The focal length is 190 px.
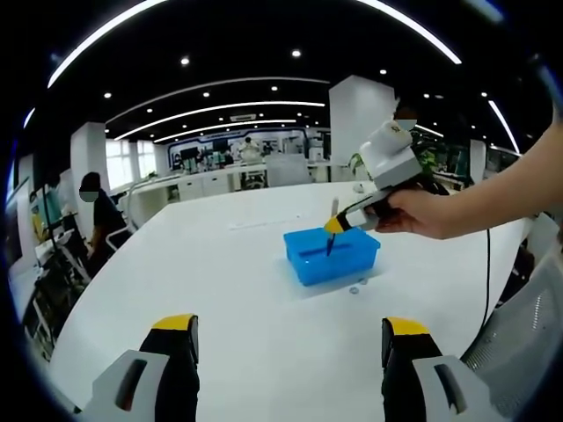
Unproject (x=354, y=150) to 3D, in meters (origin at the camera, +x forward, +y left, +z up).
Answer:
(2.816, -1.072, 1.299)

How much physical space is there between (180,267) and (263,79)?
388.9cm

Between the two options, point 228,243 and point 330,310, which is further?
point 228,243

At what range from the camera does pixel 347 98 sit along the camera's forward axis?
259.6cm

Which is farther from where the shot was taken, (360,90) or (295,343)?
(360,90)

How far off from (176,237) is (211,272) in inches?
10.74

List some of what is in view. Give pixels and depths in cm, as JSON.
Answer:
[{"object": "shallow blue plastic container", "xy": [310, 264], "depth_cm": 29.7}]

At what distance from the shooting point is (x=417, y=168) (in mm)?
174

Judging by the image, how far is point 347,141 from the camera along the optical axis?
9.613 feet

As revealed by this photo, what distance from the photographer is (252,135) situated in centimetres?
467.2

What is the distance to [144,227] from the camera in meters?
0.633

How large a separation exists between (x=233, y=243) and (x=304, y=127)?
5.108 meters

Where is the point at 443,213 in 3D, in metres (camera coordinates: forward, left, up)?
(0.165, -0.181, 0.017)

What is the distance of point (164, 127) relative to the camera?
4.065 meters

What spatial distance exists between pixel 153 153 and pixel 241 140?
3032mm

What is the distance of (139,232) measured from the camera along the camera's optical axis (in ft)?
1.906

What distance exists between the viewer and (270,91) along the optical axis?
349.3 cm

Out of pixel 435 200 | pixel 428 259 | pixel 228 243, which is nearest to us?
pixel 435 200
